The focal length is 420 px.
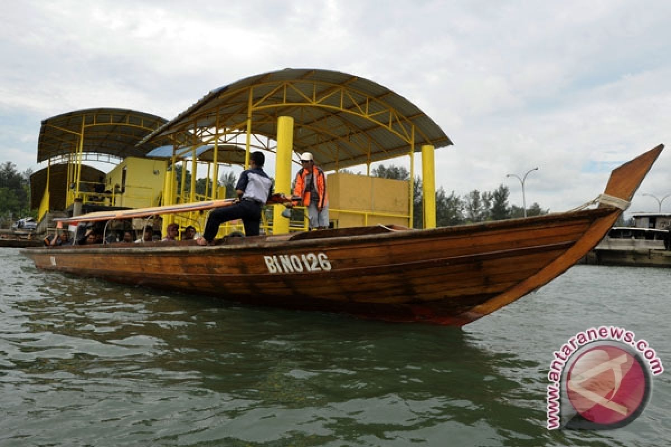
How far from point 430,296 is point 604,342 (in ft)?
7.81

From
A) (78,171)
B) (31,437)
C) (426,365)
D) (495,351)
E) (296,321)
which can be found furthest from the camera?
(78,171)

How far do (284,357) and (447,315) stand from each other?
2004mm

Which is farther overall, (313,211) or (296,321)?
(313,211)

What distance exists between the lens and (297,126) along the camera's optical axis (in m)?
13.9

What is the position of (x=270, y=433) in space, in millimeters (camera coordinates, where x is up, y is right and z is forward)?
(-1102, -341, 2201)

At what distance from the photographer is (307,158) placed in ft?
21.0

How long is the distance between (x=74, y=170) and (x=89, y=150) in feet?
8.12

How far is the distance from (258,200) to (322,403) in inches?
141

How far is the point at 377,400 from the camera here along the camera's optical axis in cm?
268

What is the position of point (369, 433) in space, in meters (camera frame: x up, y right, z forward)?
(-1.12, 0.18, 2.24)

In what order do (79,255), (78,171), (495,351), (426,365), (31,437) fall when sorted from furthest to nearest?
(78,171), (79,255), (495,351), (426,365), (31,437)

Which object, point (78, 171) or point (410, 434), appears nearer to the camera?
point (410, 434)

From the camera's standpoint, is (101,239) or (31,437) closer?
(31,437)

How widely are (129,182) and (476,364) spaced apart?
1940cm

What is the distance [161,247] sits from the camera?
21.2 feet

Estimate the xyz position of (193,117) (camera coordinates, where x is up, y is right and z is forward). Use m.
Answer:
(2.85, -3.83, 11.30)

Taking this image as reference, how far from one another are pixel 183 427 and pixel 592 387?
7.51 ft

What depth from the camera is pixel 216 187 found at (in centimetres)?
1126

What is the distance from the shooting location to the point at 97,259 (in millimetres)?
8320

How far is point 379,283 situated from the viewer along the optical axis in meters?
4.52

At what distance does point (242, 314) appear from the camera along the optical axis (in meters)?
5.32

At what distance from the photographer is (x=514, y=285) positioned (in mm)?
4234
